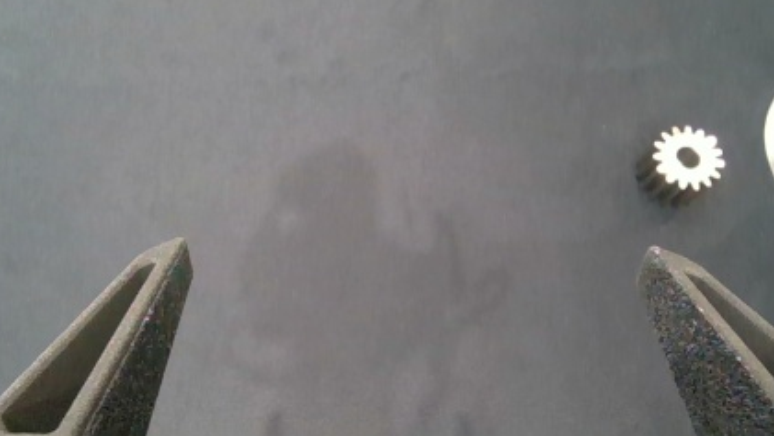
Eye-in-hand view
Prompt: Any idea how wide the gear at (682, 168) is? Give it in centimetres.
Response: 3.8 cm.

